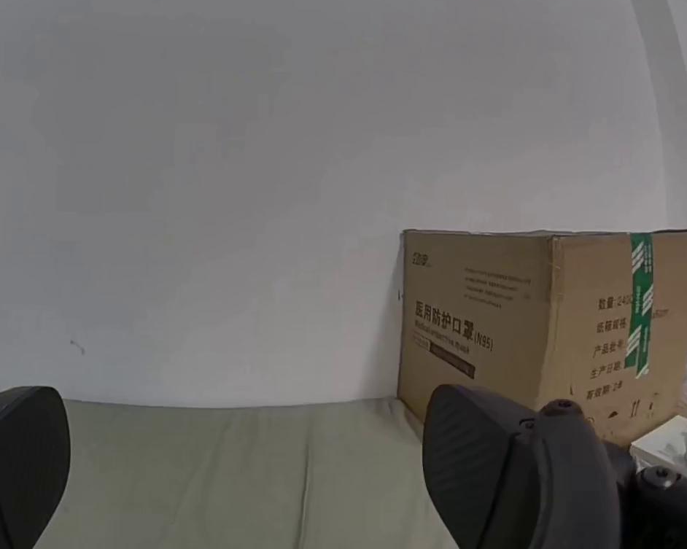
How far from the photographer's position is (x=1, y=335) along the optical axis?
902 mm

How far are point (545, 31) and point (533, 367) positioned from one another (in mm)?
1281

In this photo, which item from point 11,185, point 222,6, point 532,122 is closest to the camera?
point 11,185

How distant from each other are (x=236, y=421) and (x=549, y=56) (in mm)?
1595

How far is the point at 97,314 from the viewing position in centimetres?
98.3

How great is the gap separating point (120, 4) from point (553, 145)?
1.504 m

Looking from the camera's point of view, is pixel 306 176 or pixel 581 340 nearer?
pixel 581 340

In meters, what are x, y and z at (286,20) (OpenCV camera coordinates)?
(-0.135, -0.728, 1.035)

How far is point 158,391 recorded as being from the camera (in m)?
1.055

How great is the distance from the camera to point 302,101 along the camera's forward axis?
1078 mm

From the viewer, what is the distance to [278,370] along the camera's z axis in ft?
3.765

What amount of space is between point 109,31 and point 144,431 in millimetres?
1099

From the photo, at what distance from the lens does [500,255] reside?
2.532 ft

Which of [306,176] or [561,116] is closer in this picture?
[306,176]

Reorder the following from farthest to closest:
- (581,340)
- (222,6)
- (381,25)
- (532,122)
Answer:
(532,122) > (381,25) > (222,6) > (581,340)

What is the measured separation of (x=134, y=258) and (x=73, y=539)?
723 mm

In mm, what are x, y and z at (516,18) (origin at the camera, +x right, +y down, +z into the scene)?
(683, -874, 1247)

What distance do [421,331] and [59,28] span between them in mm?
1349

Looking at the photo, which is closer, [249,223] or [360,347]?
[249,223]

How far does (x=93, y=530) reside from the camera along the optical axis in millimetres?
516

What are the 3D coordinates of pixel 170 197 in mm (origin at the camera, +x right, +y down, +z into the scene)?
(-453, -200, 1006)

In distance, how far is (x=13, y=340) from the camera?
36.02 inches

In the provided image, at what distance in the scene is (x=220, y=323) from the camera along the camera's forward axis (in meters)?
1.085
